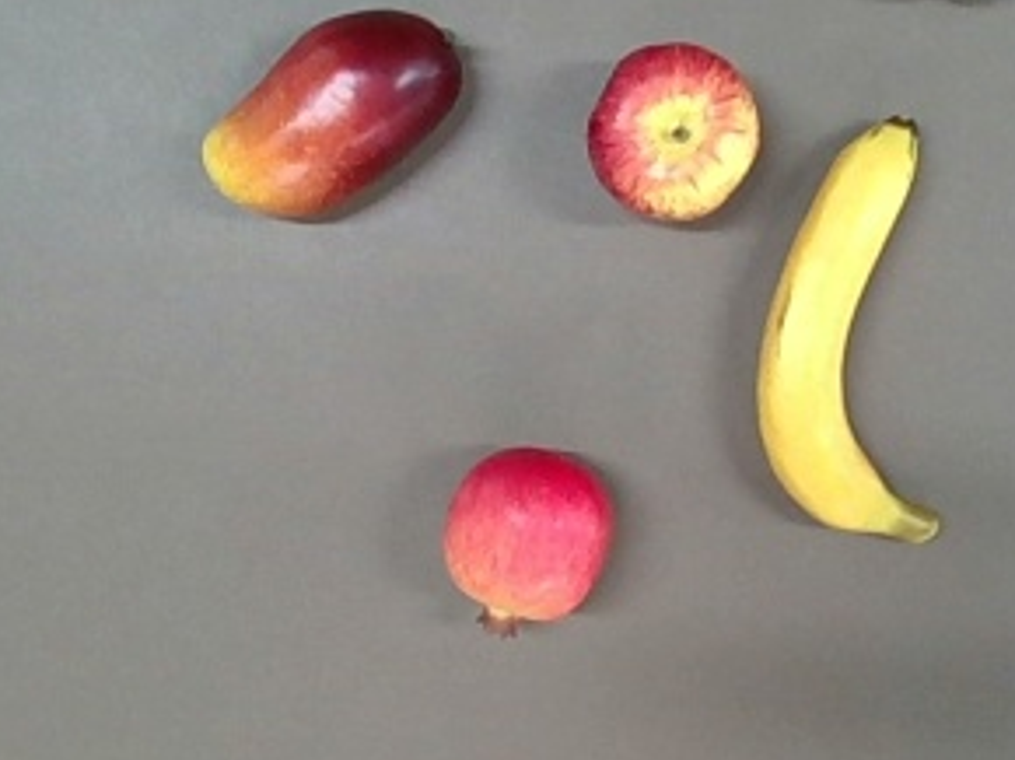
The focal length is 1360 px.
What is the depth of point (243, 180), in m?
0.599
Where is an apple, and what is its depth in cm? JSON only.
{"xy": [677, 110], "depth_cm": 56.1}
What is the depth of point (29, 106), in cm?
64.0
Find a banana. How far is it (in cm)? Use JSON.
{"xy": [824, 467], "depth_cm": 61.1}
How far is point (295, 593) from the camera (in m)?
0.674
